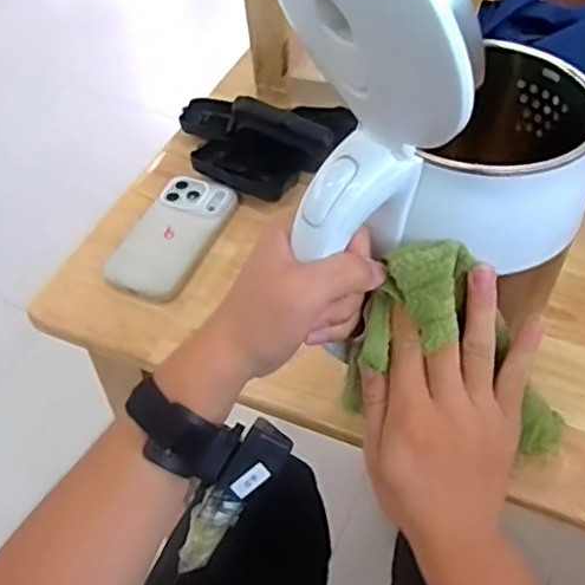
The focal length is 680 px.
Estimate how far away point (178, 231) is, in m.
0.64
